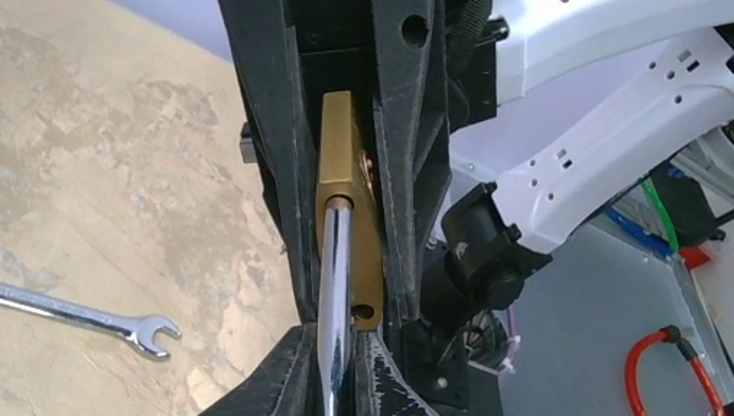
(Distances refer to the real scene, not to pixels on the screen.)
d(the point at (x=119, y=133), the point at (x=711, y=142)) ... 1300 mm.
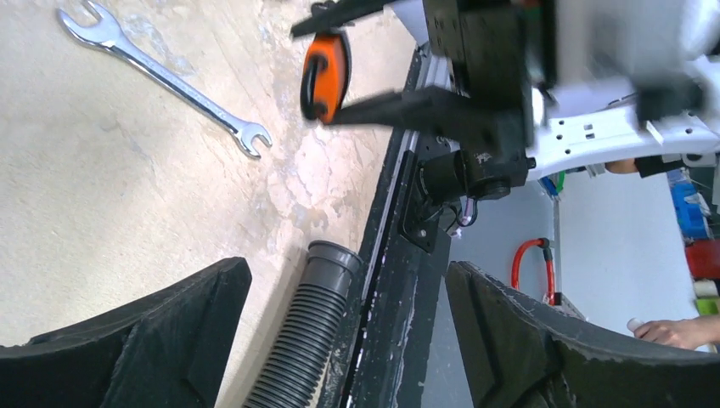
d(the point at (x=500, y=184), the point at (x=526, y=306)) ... 369 mm.
